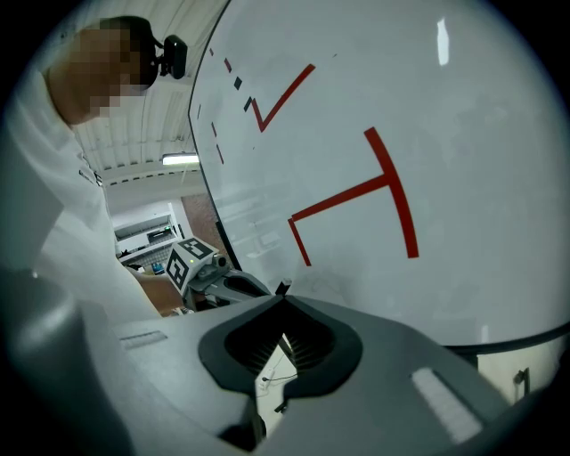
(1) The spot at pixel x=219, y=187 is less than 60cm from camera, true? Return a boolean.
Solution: True
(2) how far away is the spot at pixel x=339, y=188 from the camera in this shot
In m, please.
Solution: Around 0.131m
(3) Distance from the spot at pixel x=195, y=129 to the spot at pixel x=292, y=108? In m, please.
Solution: Around 0.537m
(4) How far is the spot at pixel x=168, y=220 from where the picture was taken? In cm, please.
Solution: Around 200.7cm
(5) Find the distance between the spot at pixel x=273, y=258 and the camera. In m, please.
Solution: Around 0.281m
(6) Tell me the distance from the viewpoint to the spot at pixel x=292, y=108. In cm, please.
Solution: Around 13.0cm
